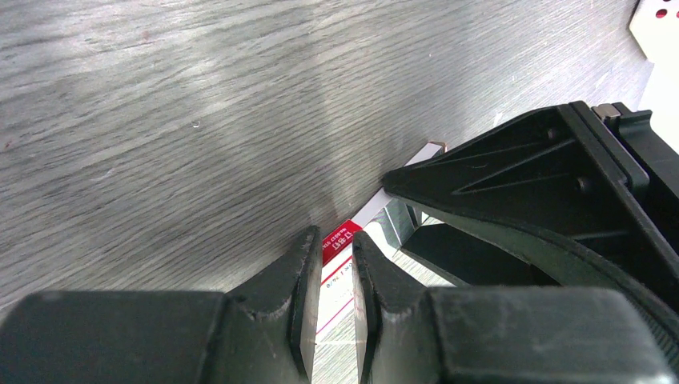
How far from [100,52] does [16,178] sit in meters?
0.034

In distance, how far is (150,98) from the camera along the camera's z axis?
0.296ft

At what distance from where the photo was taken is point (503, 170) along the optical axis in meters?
0.138

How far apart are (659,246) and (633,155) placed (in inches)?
1.71

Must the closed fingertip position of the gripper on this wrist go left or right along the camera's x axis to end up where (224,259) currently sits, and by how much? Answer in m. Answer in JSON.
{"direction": "left", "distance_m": 0.039}

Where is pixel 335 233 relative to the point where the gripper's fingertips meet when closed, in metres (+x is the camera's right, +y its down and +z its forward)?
(0.001, 0.000, 0.009)

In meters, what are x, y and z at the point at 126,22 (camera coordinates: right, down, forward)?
(-0.050, -0.041, 0.081)

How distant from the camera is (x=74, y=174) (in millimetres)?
85

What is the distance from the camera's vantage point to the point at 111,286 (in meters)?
0.101

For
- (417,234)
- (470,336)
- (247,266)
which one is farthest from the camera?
(417,234)

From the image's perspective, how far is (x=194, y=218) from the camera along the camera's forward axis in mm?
111

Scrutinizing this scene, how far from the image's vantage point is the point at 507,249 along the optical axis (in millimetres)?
126

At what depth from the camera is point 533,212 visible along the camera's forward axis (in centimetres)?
12.4

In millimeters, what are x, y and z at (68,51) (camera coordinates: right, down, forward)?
(-60, -32, 76)

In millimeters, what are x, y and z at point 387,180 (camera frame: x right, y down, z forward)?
(23, -7, 167)

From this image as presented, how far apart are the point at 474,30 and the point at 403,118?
2.53 inches

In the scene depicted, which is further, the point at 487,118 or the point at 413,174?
the point at 487,118

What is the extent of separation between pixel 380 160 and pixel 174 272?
9.9 cm

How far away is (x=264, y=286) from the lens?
82mm

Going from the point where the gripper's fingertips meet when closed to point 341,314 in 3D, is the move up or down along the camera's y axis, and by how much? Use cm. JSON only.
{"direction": "down", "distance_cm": 4.0}

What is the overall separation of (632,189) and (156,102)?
14.3cm

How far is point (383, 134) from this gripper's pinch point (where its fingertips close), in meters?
0.051

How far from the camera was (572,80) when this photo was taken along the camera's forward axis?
0.307 metres

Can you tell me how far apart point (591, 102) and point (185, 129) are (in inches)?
17.09

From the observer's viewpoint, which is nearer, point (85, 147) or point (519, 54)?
point (85, 147)

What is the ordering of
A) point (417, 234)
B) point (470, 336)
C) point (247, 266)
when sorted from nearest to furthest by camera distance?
point (470, 336) < point (247, 266) < point (417, 234)

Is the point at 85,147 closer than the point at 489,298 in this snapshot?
No
